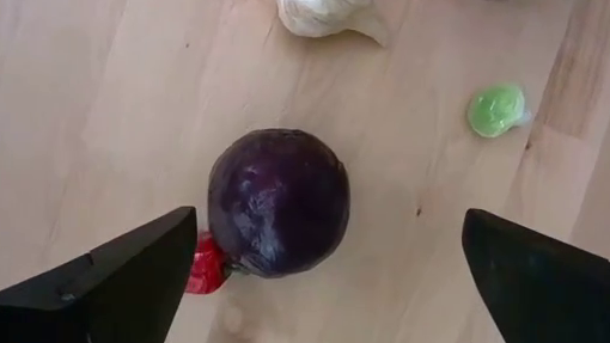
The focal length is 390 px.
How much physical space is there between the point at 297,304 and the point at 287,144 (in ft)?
0.331

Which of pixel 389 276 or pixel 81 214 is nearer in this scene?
pixel 81 214

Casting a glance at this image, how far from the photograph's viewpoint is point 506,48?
0.225m

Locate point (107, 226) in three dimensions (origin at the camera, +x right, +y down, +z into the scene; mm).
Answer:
(-103, 29, 195)

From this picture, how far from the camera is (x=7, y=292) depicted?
0.060 meters

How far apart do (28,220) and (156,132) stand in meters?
0.079

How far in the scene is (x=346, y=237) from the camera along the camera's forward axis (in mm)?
219

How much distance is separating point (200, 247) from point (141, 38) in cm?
10.9

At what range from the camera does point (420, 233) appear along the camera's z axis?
0.745 feet

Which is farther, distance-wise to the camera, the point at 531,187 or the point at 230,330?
the point at 531,187

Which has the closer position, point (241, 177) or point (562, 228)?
point (241, 177)

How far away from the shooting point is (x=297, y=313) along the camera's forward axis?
21.9 centimetres

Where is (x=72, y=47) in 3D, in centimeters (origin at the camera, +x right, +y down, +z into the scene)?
(-11.7, -6.3, 18.5)

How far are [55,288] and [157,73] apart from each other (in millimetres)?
155

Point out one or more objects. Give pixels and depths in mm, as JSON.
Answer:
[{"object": "dark purple round vegetable", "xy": [279, 202], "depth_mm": 156}]

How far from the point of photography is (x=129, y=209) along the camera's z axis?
0.197 m

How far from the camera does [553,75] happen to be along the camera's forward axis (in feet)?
0.761

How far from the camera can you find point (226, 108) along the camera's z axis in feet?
0.659
